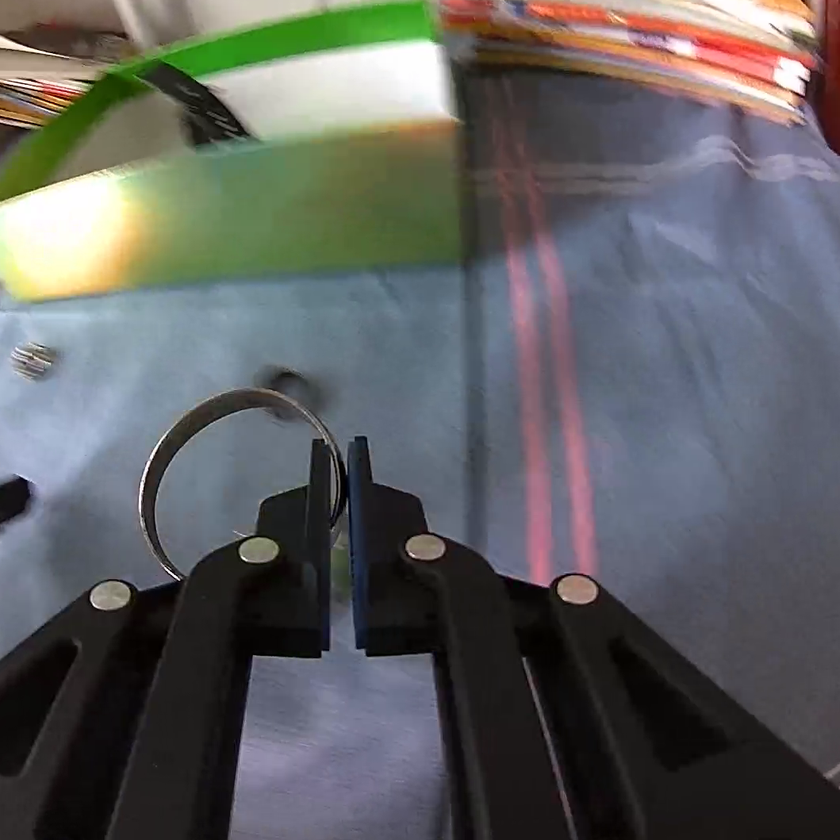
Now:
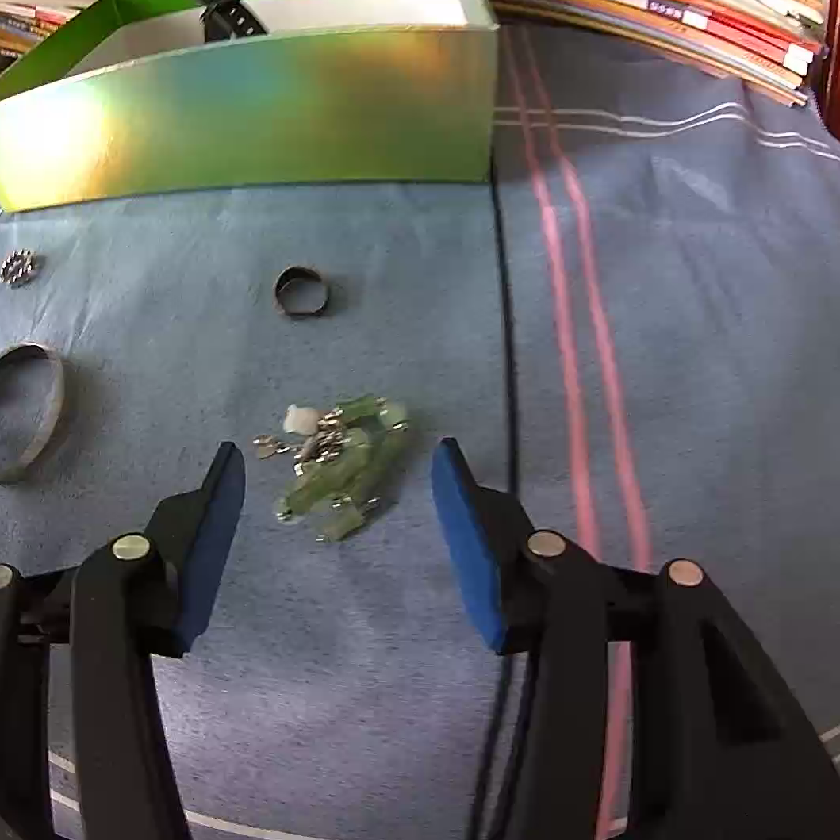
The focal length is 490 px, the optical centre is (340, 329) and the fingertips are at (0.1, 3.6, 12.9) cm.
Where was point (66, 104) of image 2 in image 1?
[63, 207]
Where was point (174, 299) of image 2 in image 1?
[172, 397]
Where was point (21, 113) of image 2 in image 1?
[24, 215]
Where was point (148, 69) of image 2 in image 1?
[136, 179]
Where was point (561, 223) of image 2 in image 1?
[534, 302]
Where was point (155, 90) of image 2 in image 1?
[144, 198]
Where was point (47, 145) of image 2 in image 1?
[51, 244]
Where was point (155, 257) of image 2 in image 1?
[154, 354]
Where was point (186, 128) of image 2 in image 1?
[174, 232]
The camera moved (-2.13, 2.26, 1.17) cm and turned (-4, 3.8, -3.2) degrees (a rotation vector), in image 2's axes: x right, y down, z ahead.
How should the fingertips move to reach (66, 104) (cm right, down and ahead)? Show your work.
In image 1: (63, 207)
Lens distortion: too large to triangulate
Depth by eye ~ 17.7 cm
Right of the camera ~ -12.3 cm
Down from the camera ~ -10.1 cm
From the fingertips = (right, down, depth) - fingertips = (-12.3, -10.1, 17.7) - (0.1, 3.6, 12.9) = (-12.4, -13.7, 4.8) cm
Would the fingertips close on that exact spot? no
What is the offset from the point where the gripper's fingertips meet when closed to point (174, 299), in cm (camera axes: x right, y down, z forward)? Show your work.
In image 1: (172, 397)
Lens distortion: too large to triangulate
Depth by eye ~ 18.1 cm
Right of the camera ~ -6.4 cm
Down from the camera ~ -1.1 cm
From the fingertips = (right, down, depth) - fingertips = (-6.4, -1.1, 18.1) - (0.1, 3.6, 12.9) = (-6.5, -4.7, 5.2) cm
Would the fingertips close on that exact spot? no
